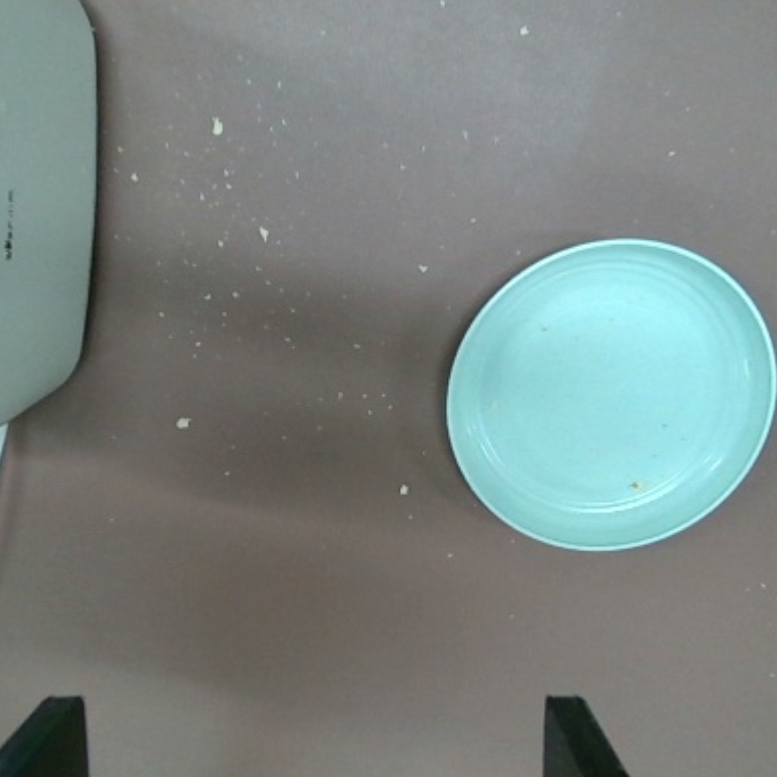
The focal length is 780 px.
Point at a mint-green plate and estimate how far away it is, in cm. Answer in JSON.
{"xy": [615, 381], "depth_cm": 48.5}
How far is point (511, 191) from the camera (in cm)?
45.5
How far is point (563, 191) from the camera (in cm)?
45.4
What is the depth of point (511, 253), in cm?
46.7
